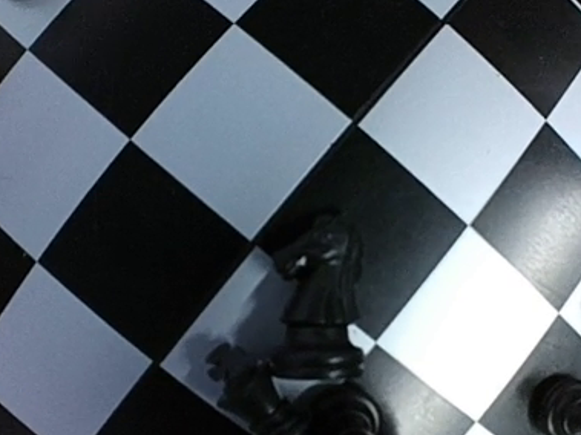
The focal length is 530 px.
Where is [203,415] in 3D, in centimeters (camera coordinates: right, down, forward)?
(-1.8, 4.1, 10.3)

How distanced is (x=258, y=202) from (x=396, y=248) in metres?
0.03

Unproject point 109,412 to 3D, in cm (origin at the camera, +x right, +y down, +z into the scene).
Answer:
(-3.8, 4.0, 10.1)

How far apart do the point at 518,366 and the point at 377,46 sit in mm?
77

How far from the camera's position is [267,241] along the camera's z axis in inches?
4.08

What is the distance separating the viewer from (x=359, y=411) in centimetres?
9.8

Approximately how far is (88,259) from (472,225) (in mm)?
80

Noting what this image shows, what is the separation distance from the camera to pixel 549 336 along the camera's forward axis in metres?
0.11

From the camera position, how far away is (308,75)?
0.10m

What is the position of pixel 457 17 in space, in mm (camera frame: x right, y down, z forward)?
(36, -45, 107)

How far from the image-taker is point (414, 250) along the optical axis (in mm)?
106

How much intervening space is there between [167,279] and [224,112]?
3.5cm

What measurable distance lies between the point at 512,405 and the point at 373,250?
0.05m

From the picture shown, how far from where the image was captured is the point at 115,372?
10.1cm

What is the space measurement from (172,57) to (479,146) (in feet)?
0.22

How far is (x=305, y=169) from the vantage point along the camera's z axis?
104mm

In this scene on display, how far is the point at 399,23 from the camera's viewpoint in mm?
106

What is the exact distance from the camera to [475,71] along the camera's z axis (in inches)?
4.24
